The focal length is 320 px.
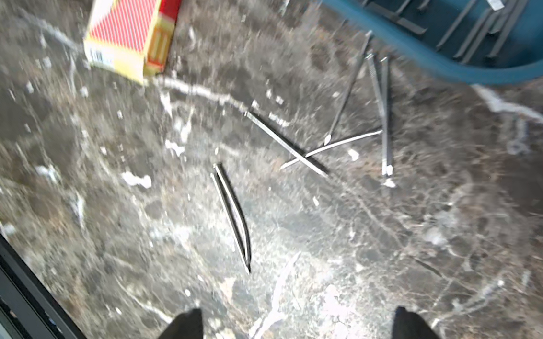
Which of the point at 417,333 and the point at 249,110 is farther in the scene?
the point at 249,110

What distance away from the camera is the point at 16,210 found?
335 millimetres

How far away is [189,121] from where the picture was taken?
0.260m

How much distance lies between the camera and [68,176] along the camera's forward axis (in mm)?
309

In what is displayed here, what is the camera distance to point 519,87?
0.583 ft

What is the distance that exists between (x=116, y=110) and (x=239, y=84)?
11.8cm

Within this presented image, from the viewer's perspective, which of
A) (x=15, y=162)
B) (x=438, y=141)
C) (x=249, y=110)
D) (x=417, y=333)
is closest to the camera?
(x=417, y=333)

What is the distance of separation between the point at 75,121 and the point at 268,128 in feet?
0.623

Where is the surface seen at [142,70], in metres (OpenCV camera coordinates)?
(-0.099, -0.072, 0.252)

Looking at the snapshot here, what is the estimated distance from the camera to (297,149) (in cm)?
22.9

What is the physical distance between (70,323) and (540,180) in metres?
0.382

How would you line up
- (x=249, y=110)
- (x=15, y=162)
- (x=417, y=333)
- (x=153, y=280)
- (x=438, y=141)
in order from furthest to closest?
(x=15, y=162) > (x=153, y=280) > (x=249, y=110) > (x=438, y=141) > (x=417, y=333)

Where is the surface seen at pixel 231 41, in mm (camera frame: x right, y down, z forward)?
(-30, -92, 243)

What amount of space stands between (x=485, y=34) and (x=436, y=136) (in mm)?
63

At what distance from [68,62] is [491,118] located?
1.140ft

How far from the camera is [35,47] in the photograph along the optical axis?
31.8 cm

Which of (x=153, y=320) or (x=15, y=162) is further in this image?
(x=15, y=162)

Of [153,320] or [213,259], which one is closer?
[213,259]

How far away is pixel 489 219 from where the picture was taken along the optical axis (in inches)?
7.43

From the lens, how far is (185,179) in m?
0.264

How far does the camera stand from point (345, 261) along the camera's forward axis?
0.222 metres

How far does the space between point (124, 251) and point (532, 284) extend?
0.969 ft

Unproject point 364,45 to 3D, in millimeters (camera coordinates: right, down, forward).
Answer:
(63, -78, 207)
